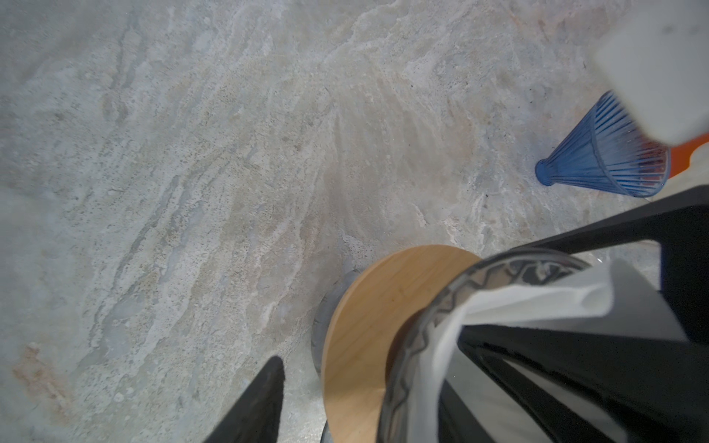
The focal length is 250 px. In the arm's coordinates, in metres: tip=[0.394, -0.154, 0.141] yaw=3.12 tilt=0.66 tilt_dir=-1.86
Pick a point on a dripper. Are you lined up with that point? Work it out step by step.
Dripper: at (365, 326)
Where the gripper would land if lowered straight down: (337, 352)
Error right in the picture ≈ 0.014 m
Error up in the picture ≈ 0.010 m
Picture right, in the arm's axes = (cos(yaw), sin(yaw)) = (cos(3.12), sin(3.12)) = (-1.000, 0.022)
Picture up, in the arm's axes = (-sin(yaw), cos(yaw)) = (-0.022, -1.000)
Move = error right × picture right + error up × picture up = 0.014 × (-1.000, 0.022) + 0.010 × (-0.022, -1.000) = (-0.014, -0.010) m
Goal = tip + move = (0.394, -0.154) + (-0.014, -0.010) = (0.380, -0.164) m
Length of the move = √((-0.014)² + (-0.010)²) = 0.017 m
Lined up (within 0.02 m)? 0.017 < 0.02, so yes
